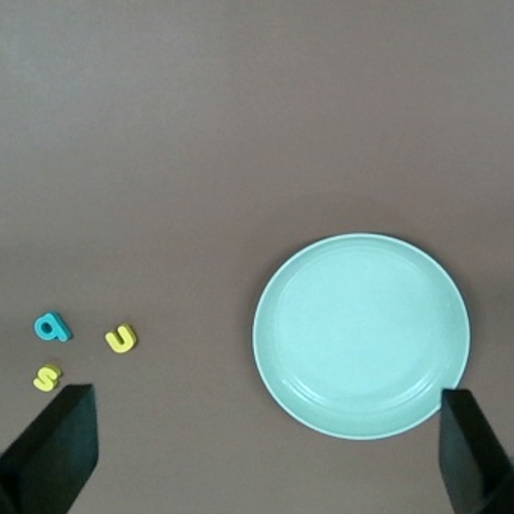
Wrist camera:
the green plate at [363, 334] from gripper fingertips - 40.5 cm
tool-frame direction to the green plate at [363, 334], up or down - down
